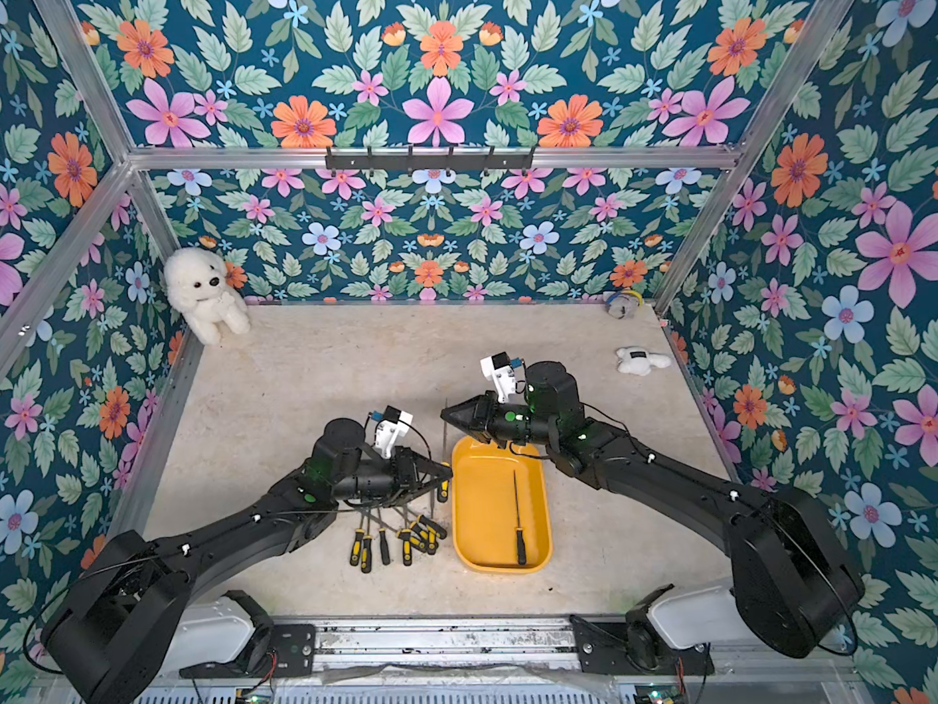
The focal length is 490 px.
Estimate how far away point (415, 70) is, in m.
0.841
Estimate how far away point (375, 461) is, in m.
0.661
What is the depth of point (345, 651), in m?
0.765
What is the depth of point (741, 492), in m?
0.487
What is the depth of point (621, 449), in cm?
60.8
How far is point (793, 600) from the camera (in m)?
0.426
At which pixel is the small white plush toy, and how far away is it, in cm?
(630, 360), 108.3 cm
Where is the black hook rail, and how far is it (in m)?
(490, 162), 0.934 m
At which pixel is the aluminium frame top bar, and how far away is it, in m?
(132, 159), 0.944 m
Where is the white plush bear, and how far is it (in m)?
(194, 279), 1.035 m
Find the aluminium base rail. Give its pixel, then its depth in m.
(524, 669), 0.738 m
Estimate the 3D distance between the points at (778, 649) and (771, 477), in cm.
57.6
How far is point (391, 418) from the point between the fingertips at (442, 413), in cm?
9.5
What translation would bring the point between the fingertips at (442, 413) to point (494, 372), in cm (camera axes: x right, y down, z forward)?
8.2, -6.9, -2.5
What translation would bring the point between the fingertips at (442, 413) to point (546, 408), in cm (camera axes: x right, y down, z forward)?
13.3, -2.6, -13.9
